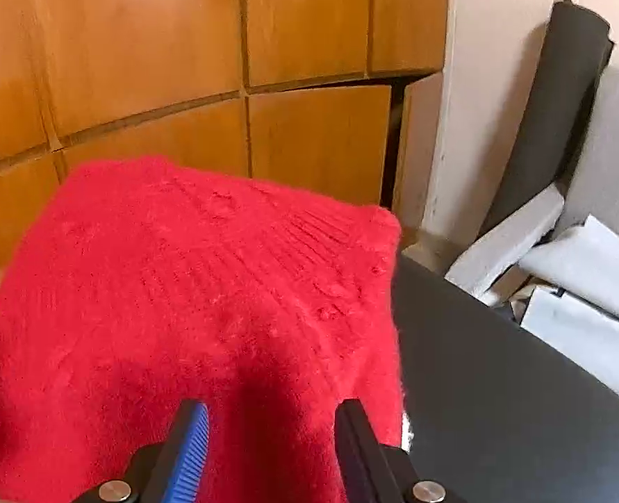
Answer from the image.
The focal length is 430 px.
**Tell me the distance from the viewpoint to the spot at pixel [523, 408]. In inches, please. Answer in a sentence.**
Along the camera's viewing axis, the spot at pixel [523, 408] is 16 in out.

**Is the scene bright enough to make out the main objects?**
Yes, the scene is lit well enough to see the main objects clearly.

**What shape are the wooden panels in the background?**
The wooden panels are roughly rectangular.

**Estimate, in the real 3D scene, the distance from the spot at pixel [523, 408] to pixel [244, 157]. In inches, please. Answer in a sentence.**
The spot at pixel [523, 408] and pixel [244, 157] are 28 in apart.

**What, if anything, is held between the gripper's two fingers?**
Nothing; the fingers are open

